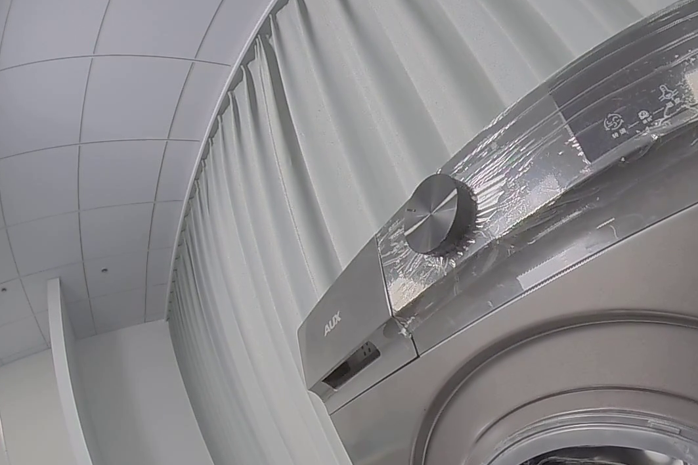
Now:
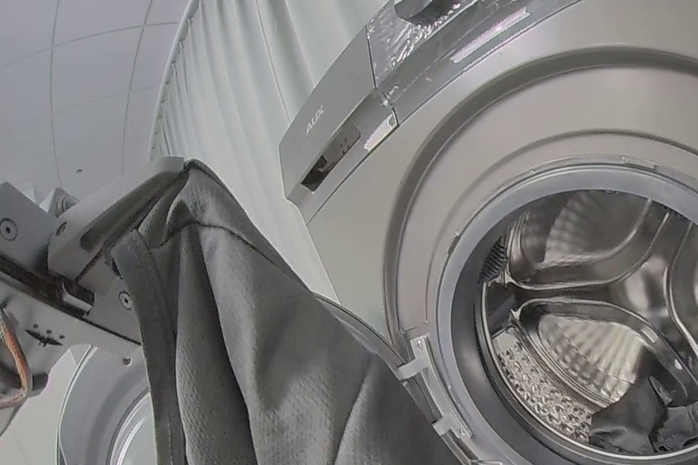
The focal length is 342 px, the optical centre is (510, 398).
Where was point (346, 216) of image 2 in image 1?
[370, 423]
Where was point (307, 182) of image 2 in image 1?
[329, 380]
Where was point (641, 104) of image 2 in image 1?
[662, 364]
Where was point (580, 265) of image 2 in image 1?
hidden
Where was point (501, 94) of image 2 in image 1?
[519, 342]
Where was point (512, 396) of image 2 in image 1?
out of view
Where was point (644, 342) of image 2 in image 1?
out of view
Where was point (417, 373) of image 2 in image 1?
out of view
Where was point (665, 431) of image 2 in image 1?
out of view
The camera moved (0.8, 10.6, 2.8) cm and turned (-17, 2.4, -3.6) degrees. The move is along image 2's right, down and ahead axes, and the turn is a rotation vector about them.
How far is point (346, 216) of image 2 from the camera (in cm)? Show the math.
In image 1: (370, 423)
Lens distortion: too large to triangulate
Estimated depth ≈ 31.6 cm
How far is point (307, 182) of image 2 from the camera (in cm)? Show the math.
In image 1: (329, 380)
Lens distortion: too large to triangulate
Estimated depth ≈ 31.3 cm
